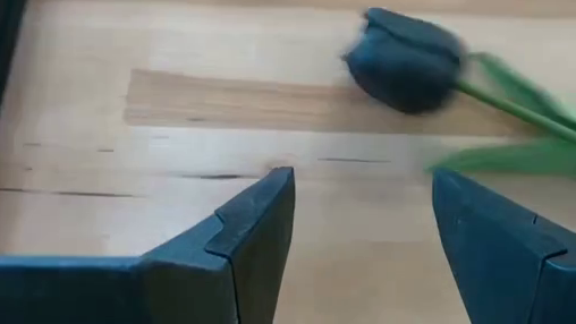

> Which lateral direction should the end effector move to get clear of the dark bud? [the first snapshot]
left
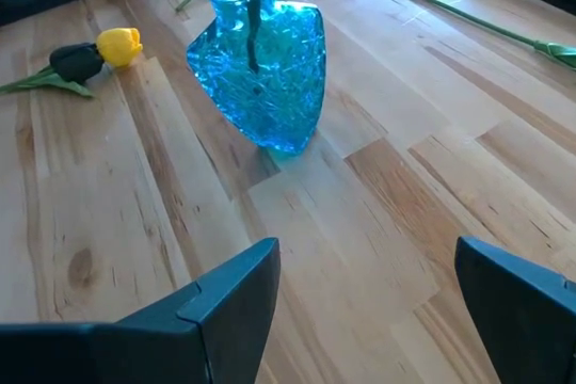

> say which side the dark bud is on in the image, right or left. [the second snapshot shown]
left
